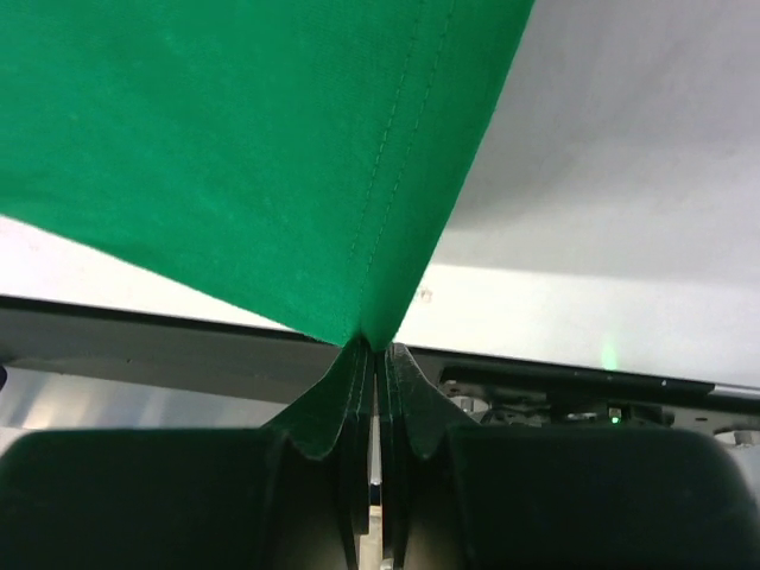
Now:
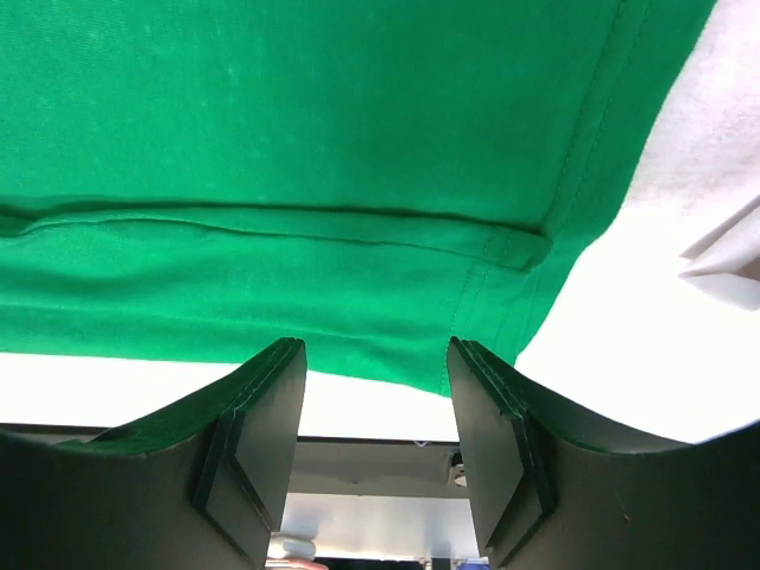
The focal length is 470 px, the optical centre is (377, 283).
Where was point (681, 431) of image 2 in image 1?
[759, 362]
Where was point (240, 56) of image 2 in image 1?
out of view
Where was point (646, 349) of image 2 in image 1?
[751, 207]
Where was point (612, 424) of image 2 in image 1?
on the gripper
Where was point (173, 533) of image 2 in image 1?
on the gripper
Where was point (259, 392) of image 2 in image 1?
on the gripper
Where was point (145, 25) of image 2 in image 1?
out of view
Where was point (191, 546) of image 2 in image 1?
on the gripper
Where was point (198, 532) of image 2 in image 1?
on the gripper
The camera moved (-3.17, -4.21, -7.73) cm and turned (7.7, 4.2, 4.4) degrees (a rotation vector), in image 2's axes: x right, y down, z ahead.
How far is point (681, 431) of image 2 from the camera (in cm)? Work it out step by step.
In image 1: (759, 362)
Lens distortion: small
Without the rotation = (759, 362) rotated by (-7.7, -4.2, -4.4) degrees = (721, 395)
Parallax in x = 721 - 681 = 40 px
Pixels from centre = 721 - 377 = 344 px
Depth = (focal length * move right - pixels from centre * move ahead) / parallax = (470 * (-3.17) - 344 * (-7.73)) / 40 = (-1489.9 - (-2659.12)) / 40 = 1169.22 / 40 = 29.2 cm
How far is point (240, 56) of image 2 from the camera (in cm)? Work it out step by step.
In image 1: out of view, so can't triangulate
Depth ~ 11.5 cm
